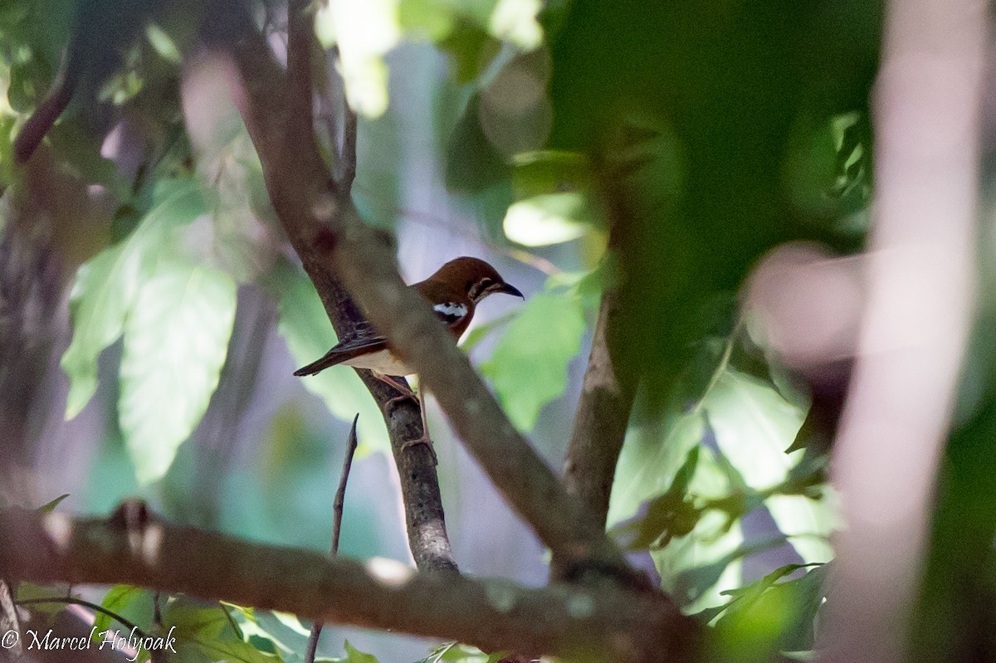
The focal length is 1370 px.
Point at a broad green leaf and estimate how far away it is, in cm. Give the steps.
Pixel: (119, 287)
Edge pixels: (66, 418), (178, 181)
Apparent size = sqrt((178 - 66)^2 + (418 - 181)^2) = 262 px
Physical size: about 18.0 cm
Distance from the camera = focal length * physical size / apparent size = 1370 * 18.0 / 262 = 94.1 cm
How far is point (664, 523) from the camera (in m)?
0.545
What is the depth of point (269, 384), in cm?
128.4
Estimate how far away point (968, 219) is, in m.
0.434
